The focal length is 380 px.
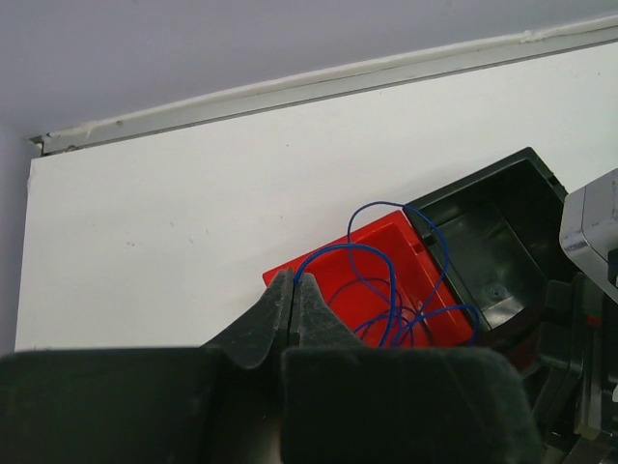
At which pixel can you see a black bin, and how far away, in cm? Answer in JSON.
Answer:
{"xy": [492, 232], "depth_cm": 35.9}

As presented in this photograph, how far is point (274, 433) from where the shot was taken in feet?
0.212

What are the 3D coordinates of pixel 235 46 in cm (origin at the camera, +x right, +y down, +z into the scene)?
(-8.1, -20.1, 39.6)

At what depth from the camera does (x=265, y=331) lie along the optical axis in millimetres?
87

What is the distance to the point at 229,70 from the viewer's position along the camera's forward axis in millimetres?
425

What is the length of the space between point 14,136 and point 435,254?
0.496 m

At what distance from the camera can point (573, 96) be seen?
402 millimetres

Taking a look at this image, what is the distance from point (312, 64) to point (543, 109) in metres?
0.258

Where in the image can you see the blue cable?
(392,275)

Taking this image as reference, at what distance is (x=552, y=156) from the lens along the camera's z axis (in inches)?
15.06

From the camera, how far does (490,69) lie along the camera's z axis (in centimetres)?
42.3

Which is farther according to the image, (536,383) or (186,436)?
(536,383)

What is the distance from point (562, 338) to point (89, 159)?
470 mm

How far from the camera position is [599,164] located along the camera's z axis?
375 mm

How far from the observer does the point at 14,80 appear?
1.266 feet

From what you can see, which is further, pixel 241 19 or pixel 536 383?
pixel 241 19

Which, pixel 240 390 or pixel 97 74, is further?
pixel 97 74

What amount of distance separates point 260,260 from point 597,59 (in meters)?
0.430

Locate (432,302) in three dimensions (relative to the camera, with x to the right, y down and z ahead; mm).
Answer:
(91, 49, 286)
